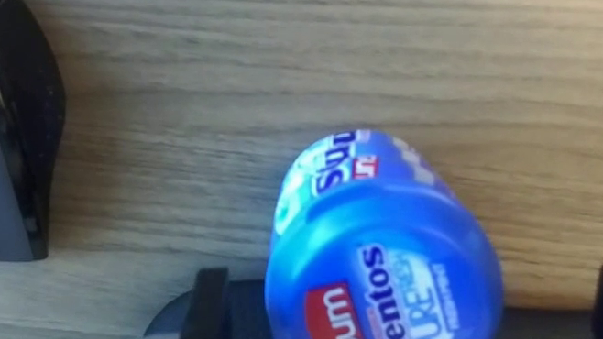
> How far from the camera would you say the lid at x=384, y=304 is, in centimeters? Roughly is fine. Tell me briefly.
The lid at x=384, y=304 sits about 14 centimetres away.
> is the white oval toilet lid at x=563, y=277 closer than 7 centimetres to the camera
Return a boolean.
I can't spot any white oval toilet lid.
